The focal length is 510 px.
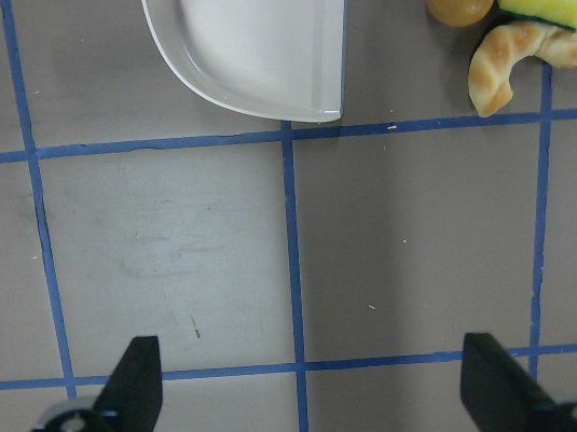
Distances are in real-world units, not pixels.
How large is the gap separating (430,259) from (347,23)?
9.27 inches

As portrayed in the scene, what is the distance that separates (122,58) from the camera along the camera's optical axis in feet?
1.472

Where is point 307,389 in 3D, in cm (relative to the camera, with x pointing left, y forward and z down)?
(-2.0, 52.3, 18.0)

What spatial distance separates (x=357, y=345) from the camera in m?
0.514

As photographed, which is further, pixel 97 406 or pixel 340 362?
pixel 340 362

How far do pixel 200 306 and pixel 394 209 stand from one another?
0.698 ft

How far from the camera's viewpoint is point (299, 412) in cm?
52.8

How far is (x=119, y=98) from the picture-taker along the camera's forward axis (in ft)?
1.496

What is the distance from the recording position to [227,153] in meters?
0.470

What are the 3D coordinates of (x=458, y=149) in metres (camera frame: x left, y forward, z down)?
(-0.159, 0.476, -0.063)

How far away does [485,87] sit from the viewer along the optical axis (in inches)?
17.35

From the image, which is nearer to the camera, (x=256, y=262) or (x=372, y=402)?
(x=256, y=262)

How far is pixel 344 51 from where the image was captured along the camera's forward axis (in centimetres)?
45.3

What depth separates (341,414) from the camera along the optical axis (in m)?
0.530

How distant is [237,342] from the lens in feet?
1.670

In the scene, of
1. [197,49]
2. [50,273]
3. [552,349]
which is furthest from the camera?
[552,349]

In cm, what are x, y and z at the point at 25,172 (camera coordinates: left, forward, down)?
(24.7, 46.7, -4.1)

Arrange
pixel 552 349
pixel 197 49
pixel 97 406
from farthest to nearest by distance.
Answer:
pixel 552 349 → pixel 197 49 → pixel 97 406

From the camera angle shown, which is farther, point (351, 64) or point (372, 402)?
point (372, 402)

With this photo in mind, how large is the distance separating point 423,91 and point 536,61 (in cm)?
10.6

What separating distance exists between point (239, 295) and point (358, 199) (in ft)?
0.491

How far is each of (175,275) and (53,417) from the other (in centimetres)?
40.2

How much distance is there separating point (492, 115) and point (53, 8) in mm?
407
